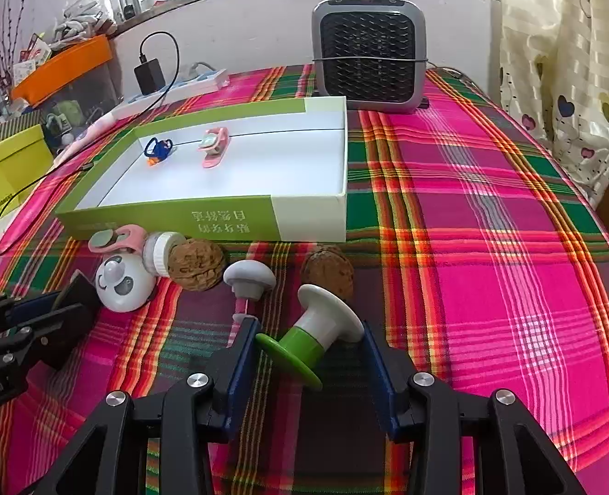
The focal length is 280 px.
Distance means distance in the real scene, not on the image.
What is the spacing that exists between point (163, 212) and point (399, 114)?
0.828 ft

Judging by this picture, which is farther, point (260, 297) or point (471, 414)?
point (260, 297)

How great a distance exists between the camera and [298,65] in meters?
0.473

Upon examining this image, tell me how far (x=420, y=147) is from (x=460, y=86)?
0.267m

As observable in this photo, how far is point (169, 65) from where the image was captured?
52.0 centimetres

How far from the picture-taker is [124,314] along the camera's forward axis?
0.474 feet

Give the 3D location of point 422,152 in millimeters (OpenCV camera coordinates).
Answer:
(100, -81, 218)

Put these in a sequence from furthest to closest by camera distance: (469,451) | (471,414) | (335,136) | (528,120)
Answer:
(528,120) > (335,136) > (469,451) > (471,414)

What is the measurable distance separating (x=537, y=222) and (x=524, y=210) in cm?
1.4

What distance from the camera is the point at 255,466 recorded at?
89mm

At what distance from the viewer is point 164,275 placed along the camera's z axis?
147mm

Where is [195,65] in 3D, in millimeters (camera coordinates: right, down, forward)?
(-208, -350, 433)

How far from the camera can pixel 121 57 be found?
482 millimetres

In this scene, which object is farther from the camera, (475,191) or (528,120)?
(528,120)

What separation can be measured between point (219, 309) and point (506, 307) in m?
0.153

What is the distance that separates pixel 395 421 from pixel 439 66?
2.202 feet

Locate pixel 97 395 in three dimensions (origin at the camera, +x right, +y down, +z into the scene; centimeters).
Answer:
(-11.6, 8.1, 11.0)

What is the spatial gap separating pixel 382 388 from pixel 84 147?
1.872ft

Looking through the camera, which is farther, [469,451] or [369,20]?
[369,20]

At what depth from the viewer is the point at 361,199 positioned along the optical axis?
18.4 centimetres

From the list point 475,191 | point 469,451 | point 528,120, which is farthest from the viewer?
point 528,120

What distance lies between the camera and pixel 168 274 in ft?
0.456

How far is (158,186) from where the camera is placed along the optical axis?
22.8 centimetres
